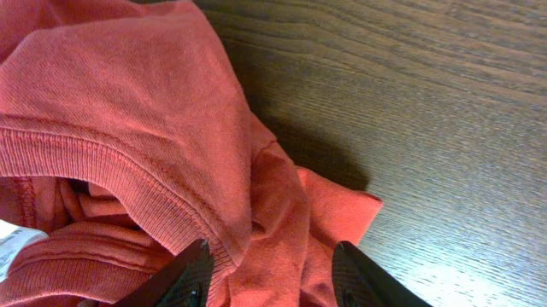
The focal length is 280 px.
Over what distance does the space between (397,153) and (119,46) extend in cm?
13.9

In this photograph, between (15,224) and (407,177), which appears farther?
(407,177)

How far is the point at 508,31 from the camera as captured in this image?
131mm

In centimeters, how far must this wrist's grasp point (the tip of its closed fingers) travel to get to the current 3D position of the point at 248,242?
1.2

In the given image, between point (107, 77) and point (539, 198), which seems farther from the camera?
point (539, 198)

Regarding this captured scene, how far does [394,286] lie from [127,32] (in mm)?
116

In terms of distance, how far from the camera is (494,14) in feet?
0.429

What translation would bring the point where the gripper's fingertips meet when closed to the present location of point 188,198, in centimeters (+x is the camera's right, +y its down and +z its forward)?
(-2.9, -1.9, 0.3)

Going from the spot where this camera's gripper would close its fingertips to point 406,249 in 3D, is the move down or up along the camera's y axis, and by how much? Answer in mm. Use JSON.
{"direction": "down", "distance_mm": 21}

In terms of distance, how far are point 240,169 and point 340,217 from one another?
61 millimetres

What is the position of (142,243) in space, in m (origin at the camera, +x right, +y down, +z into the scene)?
(-0.055, 0.039, 0.119)

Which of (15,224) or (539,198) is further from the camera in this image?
(539,198)

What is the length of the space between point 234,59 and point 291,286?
12.3 centimetres

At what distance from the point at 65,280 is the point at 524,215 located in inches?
8.39

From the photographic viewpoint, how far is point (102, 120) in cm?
9.7

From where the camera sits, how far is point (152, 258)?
0.388 ft

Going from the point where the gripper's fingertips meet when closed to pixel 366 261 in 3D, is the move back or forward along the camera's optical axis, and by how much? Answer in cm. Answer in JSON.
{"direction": "back", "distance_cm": 2.0}

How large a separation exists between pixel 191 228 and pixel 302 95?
9.5cm

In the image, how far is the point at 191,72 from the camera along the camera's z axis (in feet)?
0.343

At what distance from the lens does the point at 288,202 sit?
0.115 metres

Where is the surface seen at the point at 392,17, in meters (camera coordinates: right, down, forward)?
(0.062, -0.069, 0.140)

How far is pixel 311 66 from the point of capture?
15.3cm

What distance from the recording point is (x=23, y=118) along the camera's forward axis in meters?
0.093

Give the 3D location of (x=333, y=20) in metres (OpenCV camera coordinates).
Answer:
(0.033, -0.070, 0.146)

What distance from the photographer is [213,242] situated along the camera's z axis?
0.325ft
